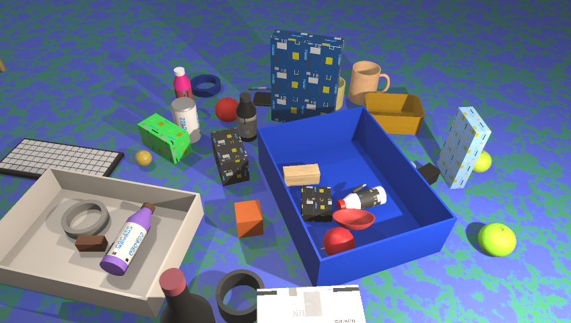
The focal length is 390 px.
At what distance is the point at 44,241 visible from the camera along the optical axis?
86.8 cm

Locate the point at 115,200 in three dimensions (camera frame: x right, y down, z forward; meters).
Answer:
(-0.417, 0.097, 0.954)

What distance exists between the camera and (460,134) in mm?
936

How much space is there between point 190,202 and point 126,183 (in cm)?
15.7

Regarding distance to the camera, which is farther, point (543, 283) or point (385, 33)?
point (385, 33)

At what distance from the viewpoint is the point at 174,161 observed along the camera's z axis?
3.425 feet

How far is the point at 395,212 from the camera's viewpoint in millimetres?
941

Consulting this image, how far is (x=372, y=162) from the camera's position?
106.3 cm

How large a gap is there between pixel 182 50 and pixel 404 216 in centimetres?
104.0

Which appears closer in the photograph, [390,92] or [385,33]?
[390,92]

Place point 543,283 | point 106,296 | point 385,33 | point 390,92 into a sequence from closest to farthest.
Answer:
1. point 106,296
2. point 543,283
3. point 390,92
4. point 385,33

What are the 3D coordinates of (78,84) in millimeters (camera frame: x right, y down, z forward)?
(-701, -261, 1318)

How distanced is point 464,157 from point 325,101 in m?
0.39

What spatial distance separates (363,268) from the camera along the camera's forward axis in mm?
789

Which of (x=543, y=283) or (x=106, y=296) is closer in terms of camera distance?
(x=106, y=296)

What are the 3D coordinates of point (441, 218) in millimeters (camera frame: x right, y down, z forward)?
(331, 121, 826)

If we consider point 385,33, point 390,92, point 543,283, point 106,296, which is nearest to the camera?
point 106,296

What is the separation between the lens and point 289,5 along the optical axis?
5.932 ft

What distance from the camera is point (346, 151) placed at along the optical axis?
3.584 feet

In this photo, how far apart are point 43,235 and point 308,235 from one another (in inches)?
23.88

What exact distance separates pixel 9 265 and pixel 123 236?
0.25 meters

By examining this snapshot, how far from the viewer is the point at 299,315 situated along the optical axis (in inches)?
21.67

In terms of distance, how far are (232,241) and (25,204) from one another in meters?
0.47
